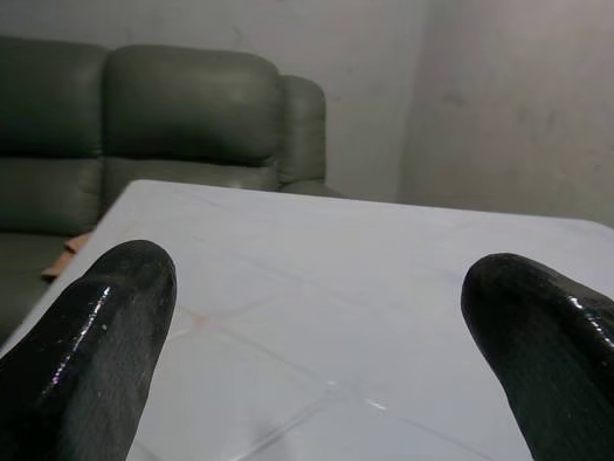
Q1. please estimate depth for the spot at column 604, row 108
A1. 91.1 cm

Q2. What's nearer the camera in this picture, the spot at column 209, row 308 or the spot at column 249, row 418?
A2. The spot at column 249, row 418

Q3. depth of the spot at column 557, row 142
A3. 100.9 cm

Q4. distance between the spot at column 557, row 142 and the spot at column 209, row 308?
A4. 91.3 cm

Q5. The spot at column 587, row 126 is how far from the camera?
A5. 94.3 cm

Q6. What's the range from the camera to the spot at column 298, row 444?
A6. 24.9 cm

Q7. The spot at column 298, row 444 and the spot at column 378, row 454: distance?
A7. 4.2 cm

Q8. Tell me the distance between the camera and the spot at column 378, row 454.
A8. 25.0 cm

